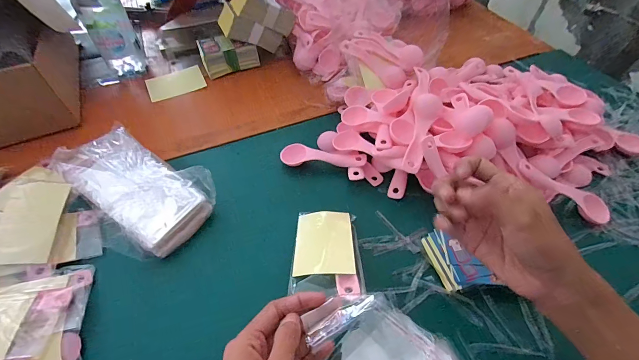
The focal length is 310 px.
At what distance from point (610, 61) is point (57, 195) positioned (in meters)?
1.324

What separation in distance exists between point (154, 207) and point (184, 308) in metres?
0.116

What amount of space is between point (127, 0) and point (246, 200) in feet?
2.170

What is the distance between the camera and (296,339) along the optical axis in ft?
0.735

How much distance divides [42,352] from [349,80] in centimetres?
46.5

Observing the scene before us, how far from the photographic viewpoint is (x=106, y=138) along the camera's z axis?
418 mm

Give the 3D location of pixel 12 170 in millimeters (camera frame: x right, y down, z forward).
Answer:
(-397, -12, 407)

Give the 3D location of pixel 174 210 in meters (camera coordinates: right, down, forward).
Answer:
(-0.165, 0.035, 0.356)

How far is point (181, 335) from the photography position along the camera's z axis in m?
0.337

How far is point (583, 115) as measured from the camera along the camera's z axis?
16.01 inches

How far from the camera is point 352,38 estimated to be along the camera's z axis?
0.490m

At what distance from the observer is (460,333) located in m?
0.294

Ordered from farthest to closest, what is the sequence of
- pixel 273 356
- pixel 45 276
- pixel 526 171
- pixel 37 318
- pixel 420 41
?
1. pixel 420 41
2. pixel 526 171
3. pixel 45 276
4. pixel 37 318
5. pixel 273 356

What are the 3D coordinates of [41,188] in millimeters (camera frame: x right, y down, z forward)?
(-313, 10, 354)

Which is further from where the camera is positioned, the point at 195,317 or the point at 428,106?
the point at 428,106

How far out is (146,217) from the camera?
0.345m

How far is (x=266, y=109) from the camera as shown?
501mm

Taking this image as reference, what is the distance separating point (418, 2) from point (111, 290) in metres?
0.707

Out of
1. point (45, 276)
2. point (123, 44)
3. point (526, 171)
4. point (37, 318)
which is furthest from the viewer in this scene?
point (123, 44)

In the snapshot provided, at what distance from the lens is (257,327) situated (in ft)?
0.756

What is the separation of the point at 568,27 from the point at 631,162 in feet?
2.684

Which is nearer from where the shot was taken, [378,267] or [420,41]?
[378,267]
